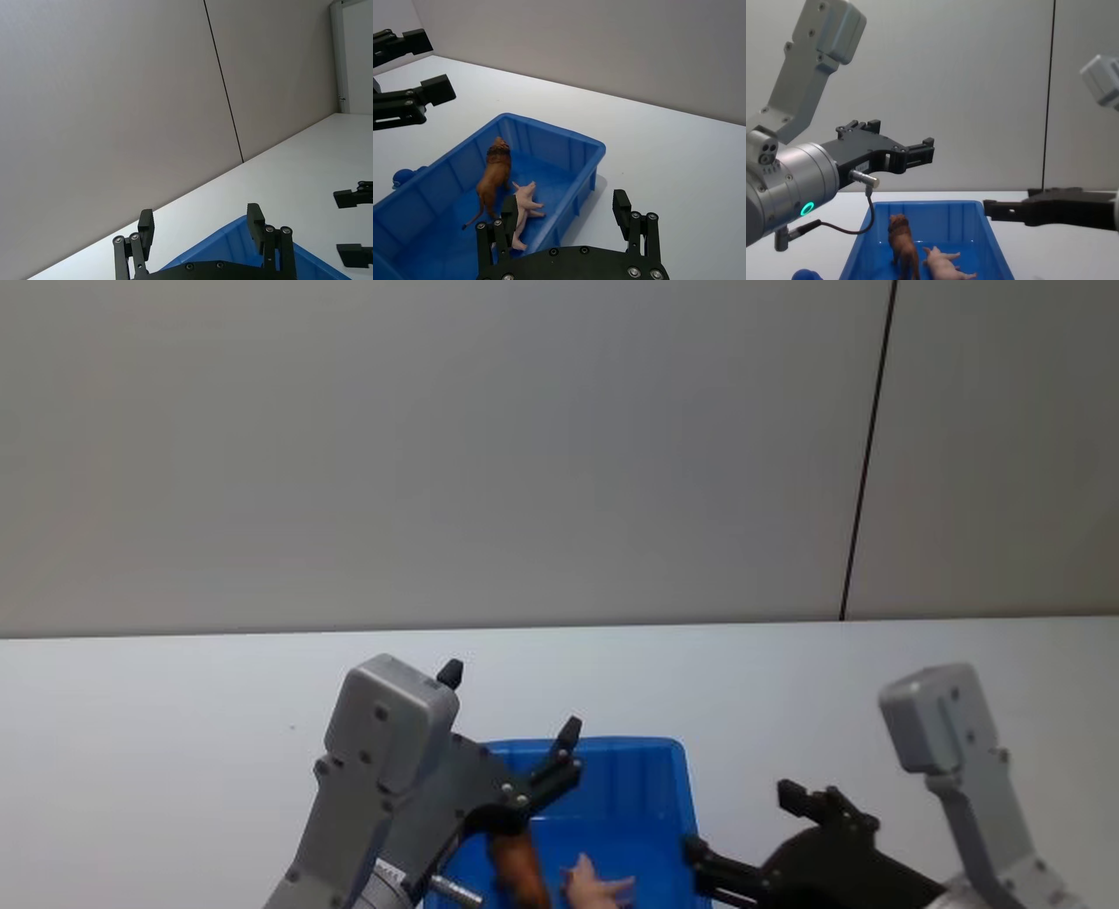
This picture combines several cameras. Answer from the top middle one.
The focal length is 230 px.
Which is at less depth: pixel column 401, row 117 or pixel column 471, row 98?
(a) pixel column 401, row 117 (b) pixel column 471, row 98
-> (a)
depth check: the lion at column 492, row 174 beyond pixel column 522, row 96?
(a) No (b) Yes
-> (a)
how far between pixel column 471, row 98 and the lion at column 492, row 174
(a) 1054 mm (b) 569 mm (c) 308 mm
-> (c)
Find the depth of the box at column 565, row 138.
(a) 3179 mm (b) 316 mm (c) 1473 mm (d) 683 mm
-> (b)
What's the distance between the box at column 565, row 138 and pixel column 386, row 247?
(a) 241 mm (b) 112 mm
-> (a)
What's the camera depth reading for pixel column 536, row 62?
(a) 283 mm (b) 581 mm (c) 833 mm (d) 405 mm
-> (b)
